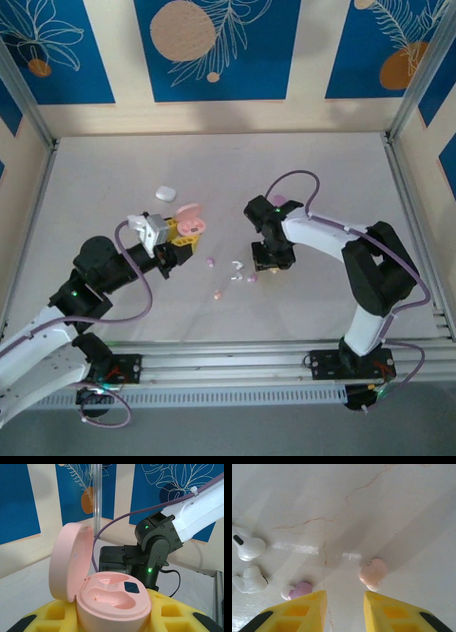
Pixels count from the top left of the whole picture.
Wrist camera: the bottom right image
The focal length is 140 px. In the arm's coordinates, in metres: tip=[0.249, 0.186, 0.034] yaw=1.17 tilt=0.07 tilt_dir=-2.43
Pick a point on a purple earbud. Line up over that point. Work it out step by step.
Purple earbud: at (300, 590)
Where the gripper would land: (346, 578)
Error right in the picture: about -0.037 m
Error up in the picture: about -0.008 m
Picture right, in the arm's axes = (cos(yaw), sin(yaw)) = (cos(1.17), sin(1.17)) = (0.390, 0.921)
Picture up, in the arm's axes = (-sin(yaw), cos(yaw)) = (-0.921, 0.390)
Move = error right * picture right + error up * picture up = -0.037 * (0.390, 0.921) + (-0.008) * (-0.921, 0.390) = (-0.007, -0.037) m
New position = tip + move = (0.249, 0.186) + (-0.007, -0.037) = (0.242, 0.149) m
Length of the move = sqrt((-0.007)^2 + (-0.037)^2) = 0.038 m
Already lined up (within 0.02 m)? 0.038 >= 0.02, so no
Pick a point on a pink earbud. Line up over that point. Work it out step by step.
Pink earbud: at (373, 573)
Where the gripper would land: (346, 578)
Error right in the picture: about 0.020 m
Error up in the picture: about 0.010 m
Picture right, in the arm's axes = (cos(yaw), sin(yaw)) = (cos(1.17), sin(1.17)) = (0.390, 0.921)
Picture up, in the arm's axes = (-sin(yaw), cos(yaw)) = (-0.921, 0.390)
Move = error right * picture right + error up * picture up = 0.020 * (0.390, 0.921) + 0.010 * (-0.921, 0.390) = (-0.001, 0.022) m
New position = tip + move = (0.249, 0.186) + (-0.001, 0.022) = (0.248, 0.208) m
Length of the move = sqrt((-0.001)^2 + 0.022^2) = 0.022 m
Already lined up (within 0.02 m)? 0.022 >= 0.02, so no
